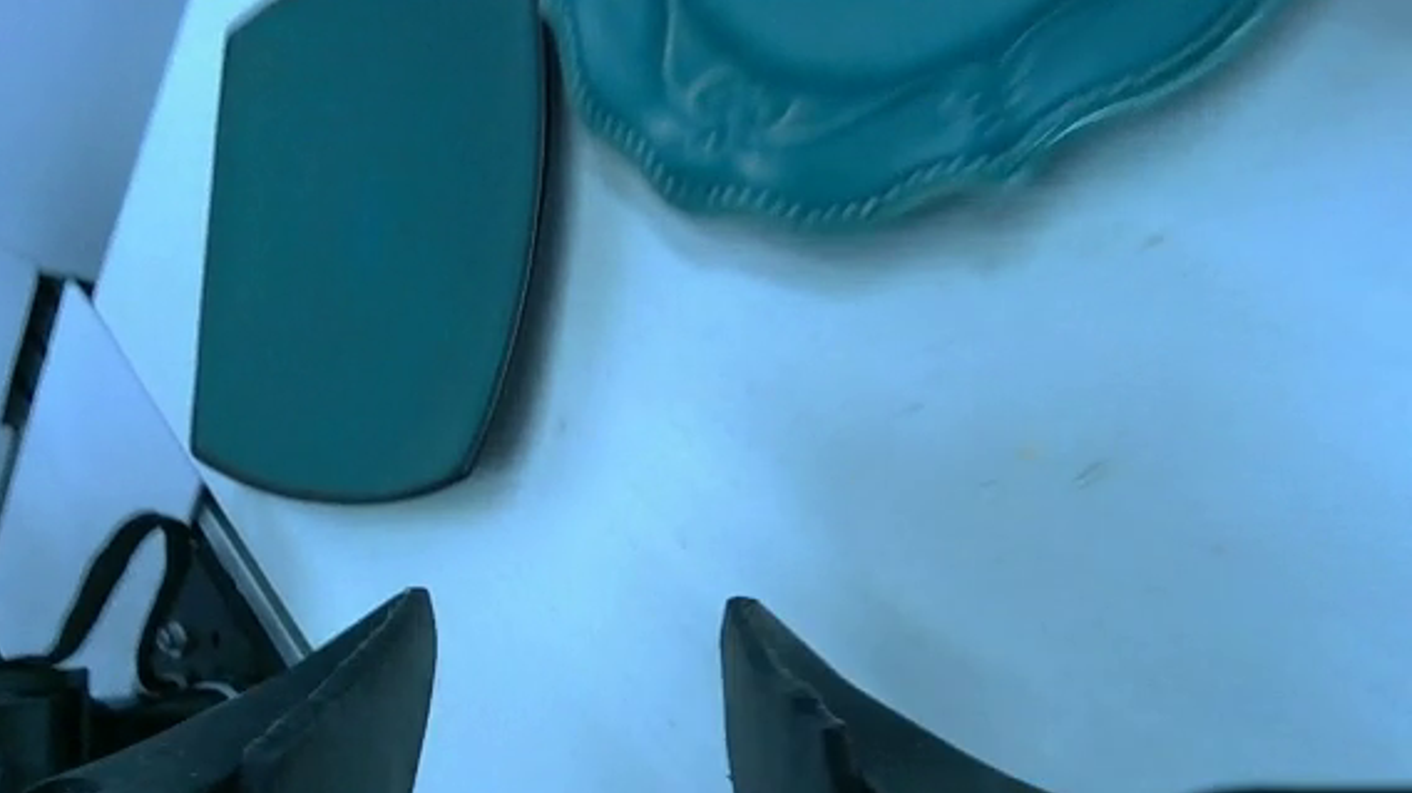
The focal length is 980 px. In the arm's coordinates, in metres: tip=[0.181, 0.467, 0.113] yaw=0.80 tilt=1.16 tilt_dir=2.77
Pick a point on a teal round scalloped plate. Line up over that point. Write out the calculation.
Teal round scalloped plate: at (829, 65)
Going straight down, the gripper lands at: (862, 626)
Offset right in the picture ≈ 0.003 m
Offset up in the picture ≈ 0.124 m
Picture right, in the arm's axes = (cos(yaw), sin(yaw)) = (cos(0.80), sin(0.80)) = (0.697, 0.717)
Picture up, in the arm's axes = (-sin(yaw), cos(yaw)) = (-0.717, 0.697)
Move = offset right · picture right + offset up · picture up = 0.003 · (0.697, 0.717) + 0.124 · (-0.717, 0.697) = (-0.087, 0.089) m
New position = tip + move = (0.181, 0.467) + (-0.087, 0.089) = (0.094, 0.556) m
Length of the move = √((-0.087)² + 0.089²) = 0.124 m
Already lined up (within 0.02 m)? 0.124 ≥ 0.02, so no
